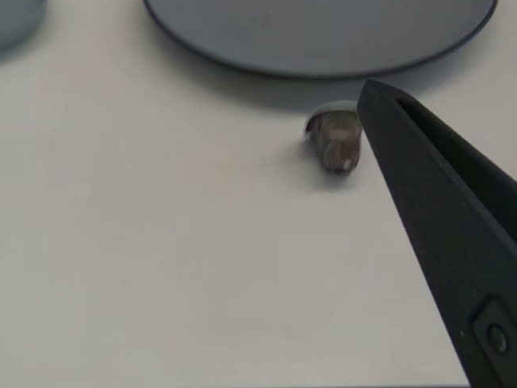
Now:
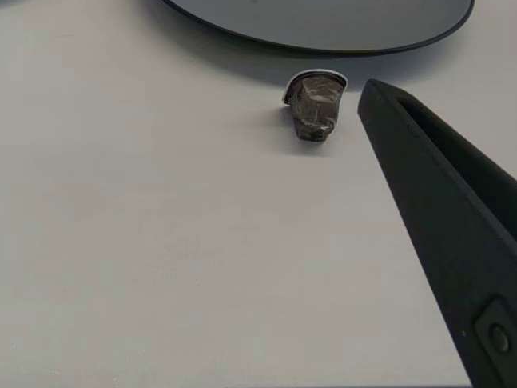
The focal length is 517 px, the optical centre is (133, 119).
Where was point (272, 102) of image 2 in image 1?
[293, 137]
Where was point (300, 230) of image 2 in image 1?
[329, 283]
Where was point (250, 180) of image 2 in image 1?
[274, 231]
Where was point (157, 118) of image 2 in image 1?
[177, 171]
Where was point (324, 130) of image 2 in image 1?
[346, 166]
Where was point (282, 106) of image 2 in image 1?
[303, 141]
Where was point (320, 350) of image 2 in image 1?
out of view
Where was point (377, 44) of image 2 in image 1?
[397, 58]
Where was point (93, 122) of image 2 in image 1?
[115, 183]
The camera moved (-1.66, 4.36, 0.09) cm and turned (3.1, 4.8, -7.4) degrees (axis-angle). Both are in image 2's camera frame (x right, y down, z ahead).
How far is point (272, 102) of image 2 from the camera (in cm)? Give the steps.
In image 1: (293, 137)
Lens distortion: small
Corrected for the turn = (293, 137) rotated by (-3.1, -4.8, 7.4) degrees = (242, 182)
Disparity in y = 182 - 102 = 80 px
Pixels from centre = 182 - 119 = 63 px
Depth = (focal length * move down - pixels from centre * move ahead) / disparity = (517 * 4.36 - 63 * 0.09) / 80 = (2254.12 - 5.67) / 80 = 2248.45 / 80 = 28.1 cm
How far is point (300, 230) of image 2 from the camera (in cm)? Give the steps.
In image 1: (329, 283)
Lens distortion: small
Corrected for the turn = (329, 283) rotated by (-3.1, -4.8, 7.4) degrees = (260, 331)
Disparity in y = 331 - 230 = 101 px
Pixels from centre = 331 - 119 = 212 px
Depth = (focal length * move down - pixels from centre * move ahead) / disparity = (517 * 4.36 - 212 * 0.09) / 101 = (2254.12 - 19.08) / 101 = 2235.04 / 101 = 22.1 cm
